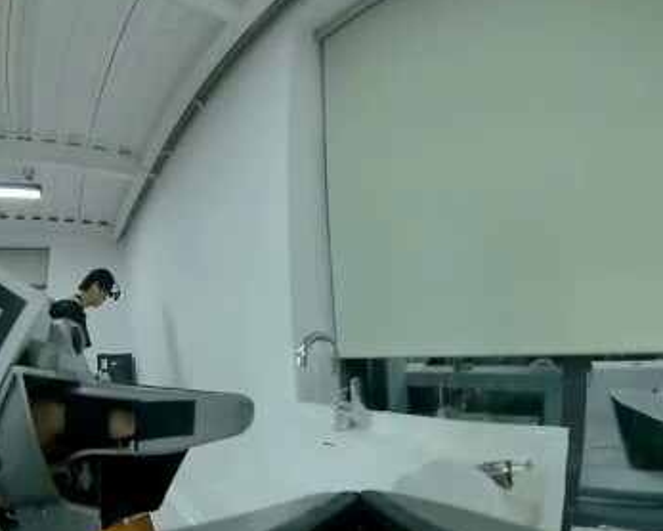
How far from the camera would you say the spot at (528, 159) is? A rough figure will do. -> 66 cm
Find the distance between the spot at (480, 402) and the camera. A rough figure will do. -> 112 cm
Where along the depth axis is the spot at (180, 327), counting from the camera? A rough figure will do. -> 172 cm
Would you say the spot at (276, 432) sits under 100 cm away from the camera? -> Yes
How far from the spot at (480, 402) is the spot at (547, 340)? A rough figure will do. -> 74 cm
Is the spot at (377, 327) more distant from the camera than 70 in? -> No
